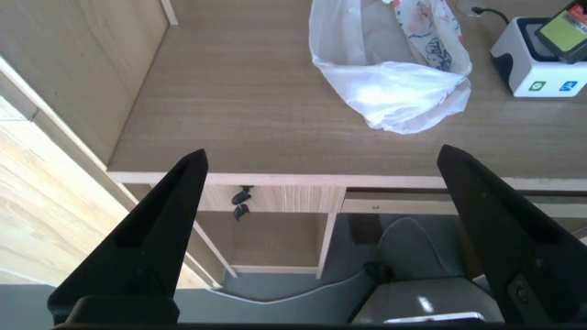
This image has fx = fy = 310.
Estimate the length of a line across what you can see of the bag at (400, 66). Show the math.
True size ≈ 20.3 cm
Opposite edges: (316, 66), (471, 66)
Apparent size = 471 - 316 = 155 px
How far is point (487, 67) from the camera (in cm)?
50.0
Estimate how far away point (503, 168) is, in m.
0.393
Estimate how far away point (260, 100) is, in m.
0.448
